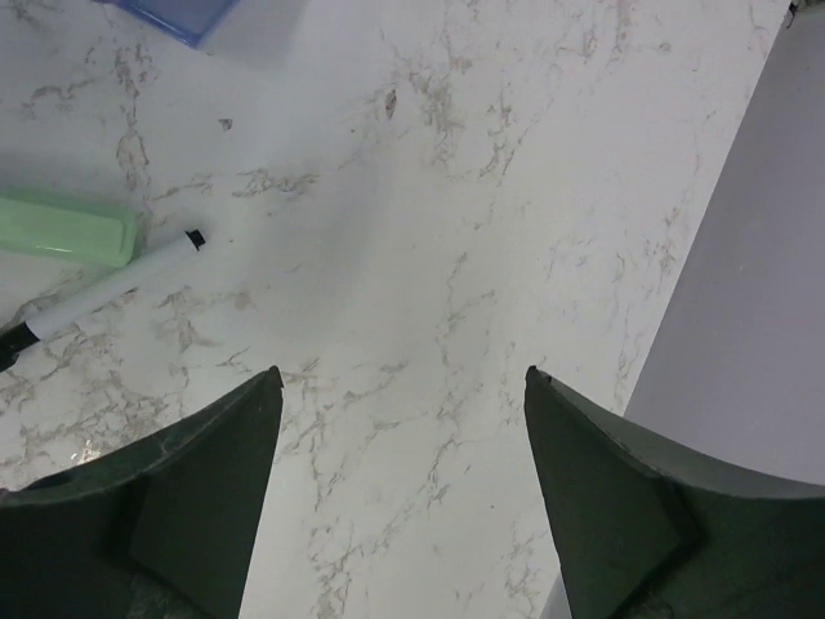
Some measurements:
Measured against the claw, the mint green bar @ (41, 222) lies left.
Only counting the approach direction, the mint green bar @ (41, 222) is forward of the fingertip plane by sixty-five millimetres.
